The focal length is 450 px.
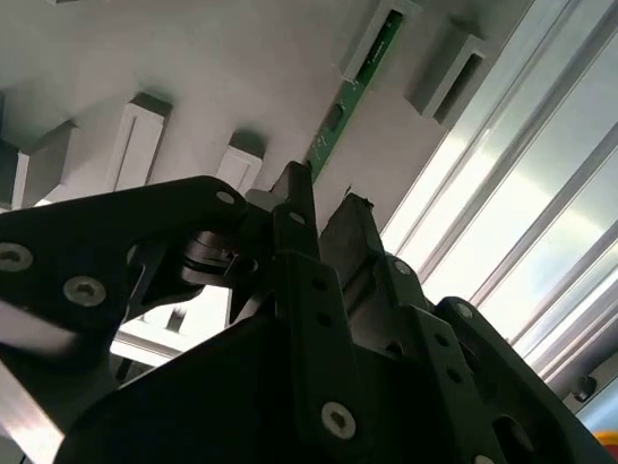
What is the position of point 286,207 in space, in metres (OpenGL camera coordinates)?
(-0.006, 0.007, -0.126)

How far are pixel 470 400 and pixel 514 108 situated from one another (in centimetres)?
17.0

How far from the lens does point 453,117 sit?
0.603 feet

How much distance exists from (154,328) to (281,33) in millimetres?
194

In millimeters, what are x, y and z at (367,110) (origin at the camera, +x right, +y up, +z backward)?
(26, 55, -204)

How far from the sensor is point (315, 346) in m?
0.08

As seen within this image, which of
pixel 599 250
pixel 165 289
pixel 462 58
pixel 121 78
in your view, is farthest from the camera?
pixel 599 250

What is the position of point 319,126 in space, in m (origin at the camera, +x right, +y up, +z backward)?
(0.005, 0.049, -0.207)

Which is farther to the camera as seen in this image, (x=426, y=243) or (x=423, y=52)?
(x=426, y=243)

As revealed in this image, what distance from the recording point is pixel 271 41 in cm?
18.7

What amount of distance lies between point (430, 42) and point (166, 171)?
0.440 feet

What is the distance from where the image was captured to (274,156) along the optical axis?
0.21 m

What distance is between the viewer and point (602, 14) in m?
0.19

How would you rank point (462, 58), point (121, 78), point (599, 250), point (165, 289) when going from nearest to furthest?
1. point (165, 289)
2. point (462, 58)
3. point (121, 78)
4. point (599, 250)

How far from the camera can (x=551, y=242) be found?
0.25 metres

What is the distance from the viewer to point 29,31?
183 mm

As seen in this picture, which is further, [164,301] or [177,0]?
[177,0]

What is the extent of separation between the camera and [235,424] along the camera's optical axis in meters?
0.07

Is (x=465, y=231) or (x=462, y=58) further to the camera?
(x=465, y=231)

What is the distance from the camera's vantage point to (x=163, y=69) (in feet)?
0.63

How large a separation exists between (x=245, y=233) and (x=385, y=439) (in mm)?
61

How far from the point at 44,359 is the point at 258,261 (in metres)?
0.06

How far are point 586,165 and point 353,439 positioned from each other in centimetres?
21.9
